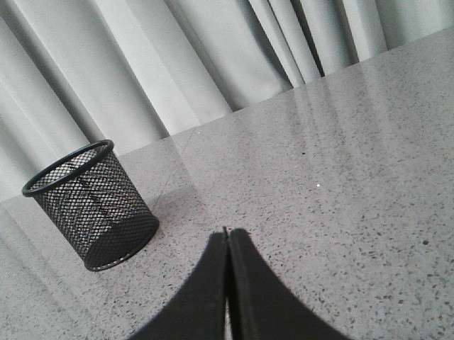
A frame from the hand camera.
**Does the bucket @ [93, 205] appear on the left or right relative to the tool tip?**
left

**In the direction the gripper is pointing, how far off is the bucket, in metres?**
0.171

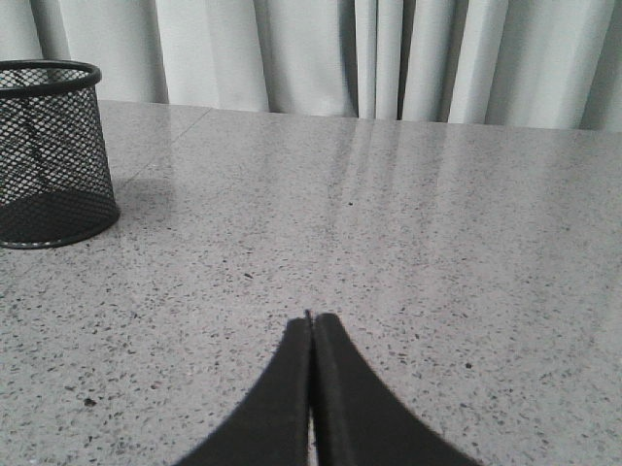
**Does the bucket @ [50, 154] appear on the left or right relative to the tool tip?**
left

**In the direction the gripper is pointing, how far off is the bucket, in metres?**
0.170

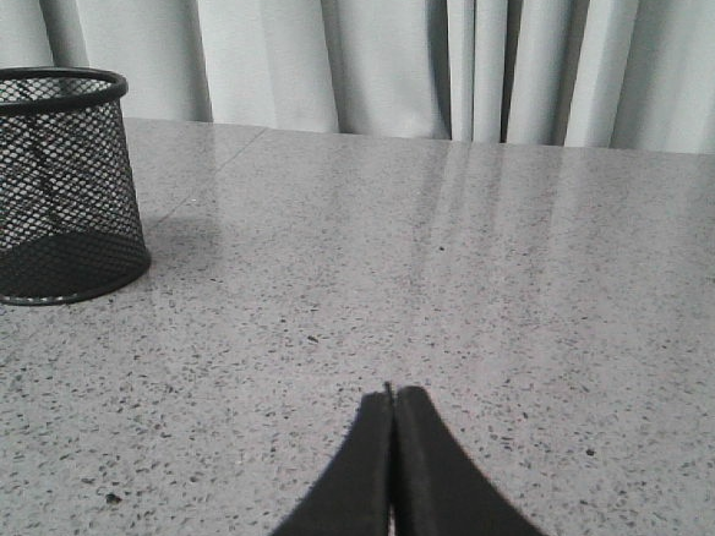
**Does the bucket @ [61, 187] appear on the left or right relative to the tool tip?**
left

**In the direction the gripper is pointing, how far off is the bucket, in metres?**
0.169

